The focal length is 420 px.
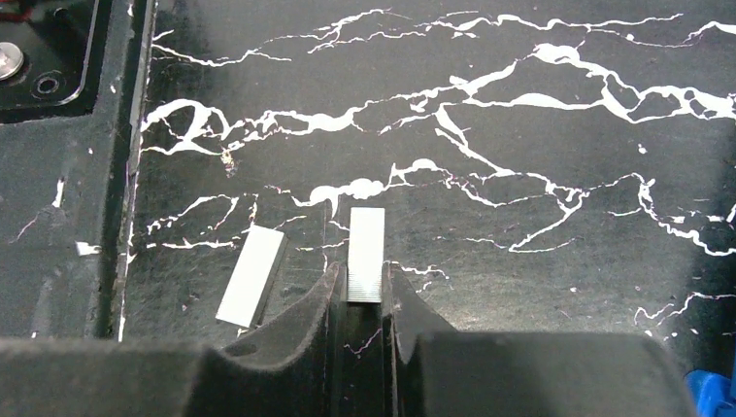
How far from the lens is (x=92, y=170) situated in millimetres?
177

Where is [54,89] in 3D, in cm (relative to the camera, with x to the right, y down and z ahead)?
(-13.4, -5.1, 18.6)

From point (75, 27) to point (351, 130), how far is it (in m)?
0.139

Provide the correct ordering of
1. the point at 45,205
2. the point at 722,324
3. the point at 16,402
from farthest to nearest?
the point at 45,205 > the point at 722,324 > the point at 16,402

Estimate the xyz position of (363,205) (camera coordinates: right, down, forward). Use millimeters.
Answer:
(-2, -1, 164)

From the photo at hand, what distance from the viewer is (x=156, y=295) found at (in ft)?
0.502

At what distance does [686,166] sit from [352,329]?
151mm

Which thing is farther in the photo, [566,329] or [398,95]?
[398,95]

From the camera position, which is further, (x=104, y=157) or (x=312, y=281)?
(x=104, y=157)

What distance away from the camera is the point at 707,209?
16.0 cm

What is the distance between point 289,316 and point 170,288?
80mm

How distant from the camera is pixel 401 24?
198mm

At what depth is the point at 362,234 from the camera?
159 millimetres

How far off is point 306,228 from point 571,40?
0.149 m

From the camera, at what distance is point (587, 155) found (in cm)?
17.0

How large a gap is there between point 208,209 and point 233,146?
0.029m

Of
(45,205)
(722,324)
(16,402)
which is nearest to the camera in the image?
(16,402)

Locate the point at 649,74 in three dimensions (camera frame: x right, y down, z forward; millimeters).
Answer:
(127, -61, 185)

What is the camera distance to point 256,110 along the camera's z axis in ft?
0.598

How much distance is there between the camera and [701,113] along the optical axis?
177 millimetres

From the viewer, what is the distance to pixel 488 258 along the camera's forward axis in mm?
155

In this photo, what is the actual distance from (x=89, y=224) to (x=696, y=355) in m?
0.230

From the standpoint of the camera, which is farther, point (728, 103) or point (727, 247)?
point (728, 103)
